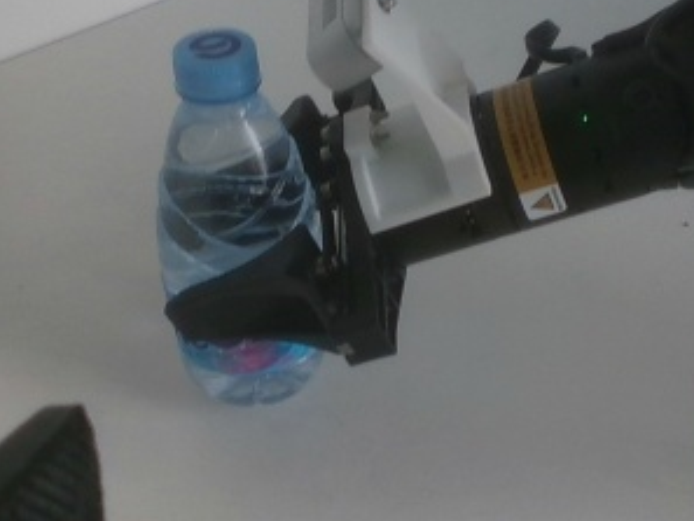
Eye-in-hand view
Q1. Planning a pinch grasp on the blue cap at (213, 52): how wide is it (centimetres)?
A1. about 2.9 cm

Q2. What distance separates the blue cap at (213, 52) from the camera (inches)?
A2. about 15.4 in

